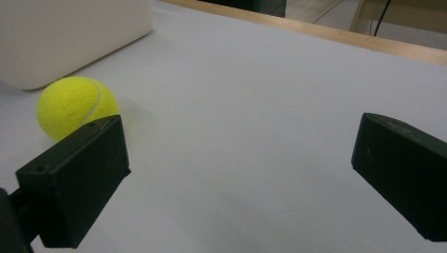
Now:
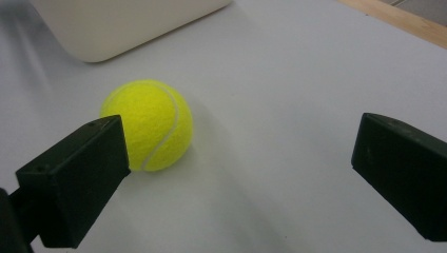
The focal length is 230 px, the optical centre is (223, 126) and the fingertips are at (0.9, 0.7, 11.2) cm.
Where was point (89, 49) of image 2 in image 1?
[28, 74]
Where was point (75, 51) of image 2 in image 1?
[14, 79]
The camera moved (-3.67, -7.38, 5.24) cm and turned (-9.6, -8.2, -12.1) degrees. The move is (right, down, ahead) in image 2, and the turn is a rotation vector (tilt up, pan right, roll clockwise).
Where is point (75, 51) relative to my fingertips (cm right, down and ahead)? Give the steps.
In image 1: (14, 79)
Lens distortion: small
Without the rotation = (14, 79) rotated by (9.6, 8.2, 12.1) degrees = (74, 6)
Shift in y = 6 − 51 = -45 px
Pixels from centre = 6 − 126 = -120 px
Depth = (focal length × move down − pixels from centre × move ahead) / shift = (230 × (-7.38) − (-120) × 5.24) / (-45) = (-1697.4 − (-628.8)) / (-45) = -1068.6 / (-45) = 23.7 cm
Right of the camera ≈ -15.4 cm
Down from the camera ≈ -7.9 cm
From the fingertips = (right, down, depth) − fingertips = (-15.4, -7.9, 23.7) − (0.9, 0.7, 11.2) = (-16.3, -8.6, 12.5) cm
Between the fingers? no
